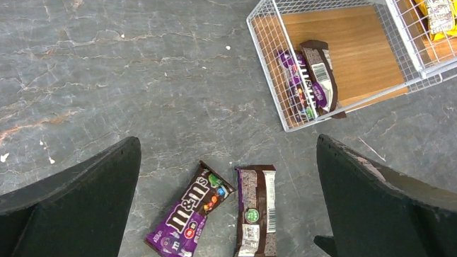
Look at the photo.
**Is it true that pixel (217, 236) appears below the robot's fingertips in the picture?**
Yes

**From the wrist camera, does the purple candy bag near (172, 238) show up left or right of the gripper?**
Left

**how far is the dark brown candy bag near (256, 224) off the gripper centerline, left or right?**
Right by 1.4 inches

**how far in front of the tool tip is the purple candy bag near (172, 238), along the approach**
1.0 inches

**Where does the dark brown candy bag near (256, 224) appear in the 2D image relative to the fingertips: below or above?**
Below

